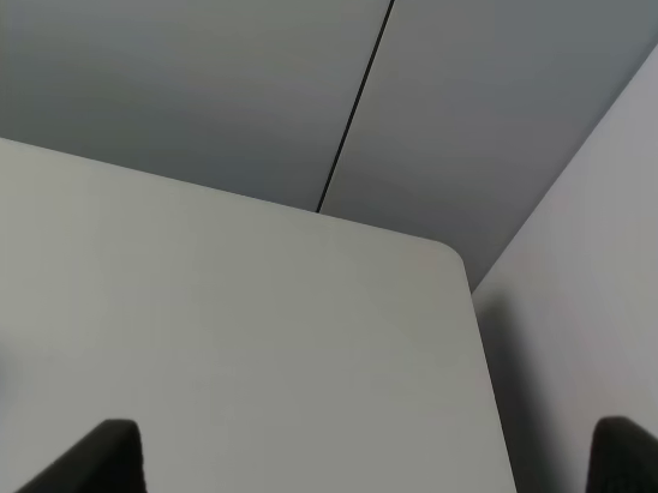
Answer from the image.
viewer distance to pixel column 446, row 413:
633 mm.
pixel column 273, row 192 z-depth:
854 mm.
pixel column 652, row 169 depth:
703 mm.
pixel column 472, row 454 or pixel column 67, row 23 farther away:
Pixel column 67, row 23.
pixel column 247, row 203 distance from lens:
776 mm.
